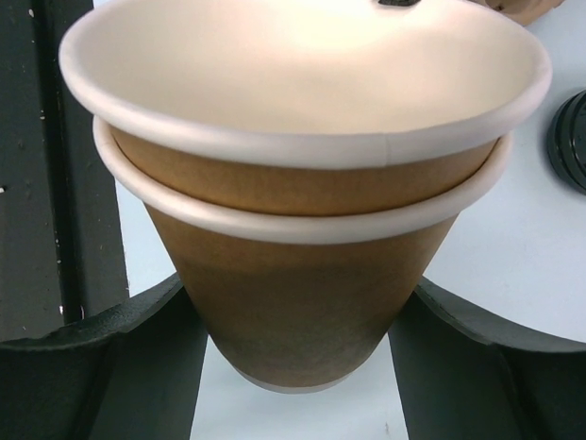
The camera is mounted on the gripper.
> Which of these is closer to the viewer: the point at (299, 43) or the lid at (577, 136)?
the point at (299, 43)
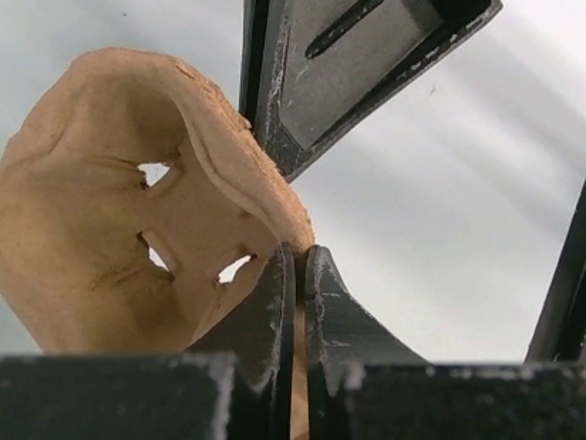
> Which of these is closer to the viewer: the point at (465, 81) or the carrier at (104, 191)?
the carrier at (104, 191)
